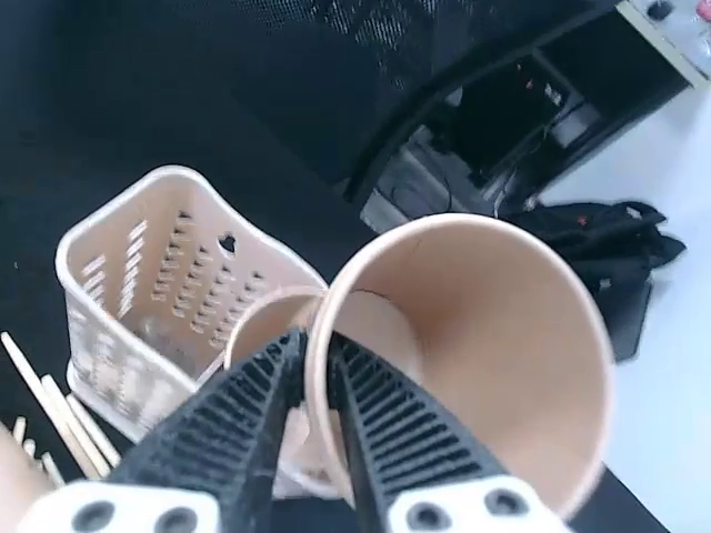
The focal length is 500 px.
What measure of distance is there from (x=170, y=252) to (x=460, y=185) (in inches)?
46.47

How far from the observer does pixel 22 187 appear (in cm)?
34.5

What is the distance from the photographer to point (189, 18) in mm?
480

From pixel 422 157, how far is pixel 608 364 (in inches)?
50.15

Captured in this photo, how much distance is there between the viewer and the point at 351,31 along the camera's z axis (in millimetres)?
554

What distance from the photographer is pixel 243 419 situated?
0.318ft

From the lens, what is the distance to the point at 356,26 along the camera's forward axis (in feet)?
1.816

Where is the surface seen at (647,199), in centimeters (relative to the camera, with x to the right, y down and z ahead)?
(72.5, -14.6, 123.4)

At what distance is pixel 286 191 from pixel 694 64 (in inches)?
42.83

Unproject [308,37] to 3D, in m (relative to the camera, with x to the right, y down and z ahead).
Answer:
(-0.044, -0.236, 0.537)

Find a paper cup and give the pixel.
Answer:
[488, 334]

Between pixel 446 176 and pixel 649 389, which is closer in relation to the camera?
pixel 649 389

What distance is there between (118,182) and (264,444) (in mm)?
332

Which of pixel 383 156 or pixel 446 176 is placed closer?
pixel 383 156

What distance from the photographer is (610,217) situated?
1211 millimetres

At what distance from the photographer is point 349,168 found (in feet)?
2.328

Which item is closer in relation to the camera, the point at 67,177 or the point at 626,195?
the point at 67,177

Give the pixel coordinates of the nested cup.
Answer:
(260, 328)

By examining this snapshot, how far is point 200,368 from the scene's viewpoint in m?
0.343
